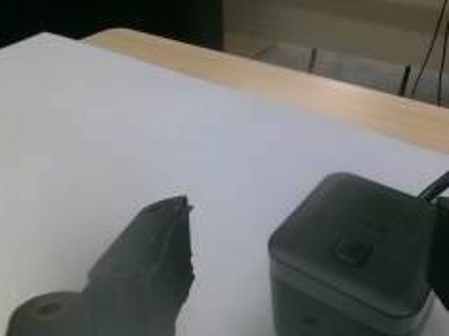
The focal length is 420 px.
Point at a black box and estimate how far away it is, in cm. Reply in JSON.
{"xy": [350, 243], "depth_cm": 15.2}
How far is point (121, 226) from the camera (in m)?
0.247
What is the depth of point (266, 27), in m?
1.569
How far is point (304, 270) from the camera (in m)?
0.147
